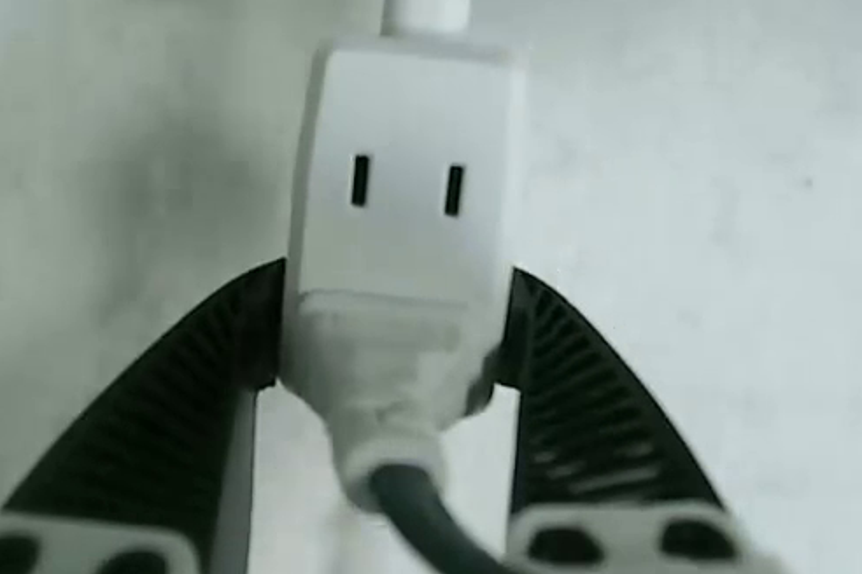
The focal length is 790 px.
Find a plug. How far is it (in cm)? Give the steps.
Pixel: (407, 175)
Edges: (291, 237), (509, 257)
Apparent size = √((509 - 291)² + (257 - 237)²) = 219 px
Real size ≈ 3.1 cm
Distance = focal length × real size / apparent size = 790 × 3.1 / 219 = 11.2 cm
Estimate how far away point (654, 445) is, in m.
0.091
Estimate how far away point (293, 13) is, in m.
0.167
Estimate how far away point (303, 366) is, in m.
0.110
